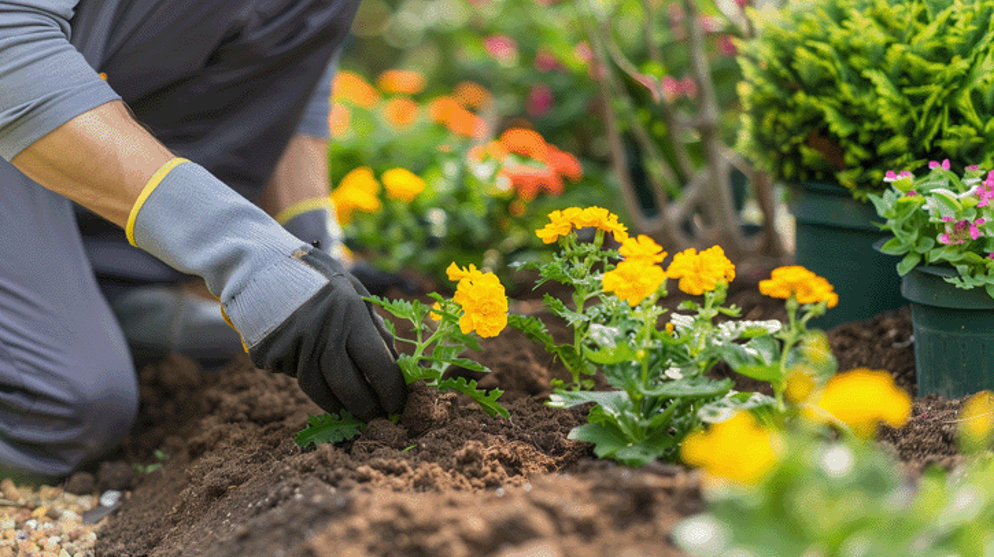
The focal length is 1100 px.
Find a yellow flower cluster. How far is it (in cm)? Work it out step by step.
Location: (861, 401)
Edges: (808, 399), (911, 402)
Span in the image = √((911 - 808)² + (402 - 399)²) = 103 px
True span ≈ 5.0 cm
Depth = focal length × true span / span in the image = 1100 × 5.0 / 103 = 53.4 cm
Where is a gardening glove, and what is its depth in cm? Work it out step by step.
Location: (272, 291)
Edges: (151, 181), (401, 406)
Span in the image = √((401 - 151)² + (406 - 181)²) = 336 px
True span ≈ 24.3 cm
Depth = focal length × true span / span in the image = 1100 × 24.3 / 336 = 79.6 cm
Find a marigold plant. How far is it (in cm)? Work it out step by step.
Location: (651, 347)
Edges: (525, 265), (789, 416)
Span in the image = √((789 - 525)² + (416 - 265)²) = 304 px
True span ≈ 20.0 cm
Depth = focal length × true span / span in the image = 1100 × 20.0 / 304 = 72.4 cm
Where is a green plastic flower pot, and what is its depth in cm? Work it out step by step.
Location: (843, 251)
Edges: (808, 183), (876, 314)
Span in the image = √((876 - 808)² + (314 - 183)²) = 148 px
True span ≈ 14.0 cm
Depth = focal length × true span / span in the image = 1100 × 14.0 / 148 = 104.1 cm
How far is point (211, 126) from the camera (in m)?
1.141
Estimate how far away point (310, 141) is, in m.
1.317
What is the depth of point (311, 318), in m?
0.780
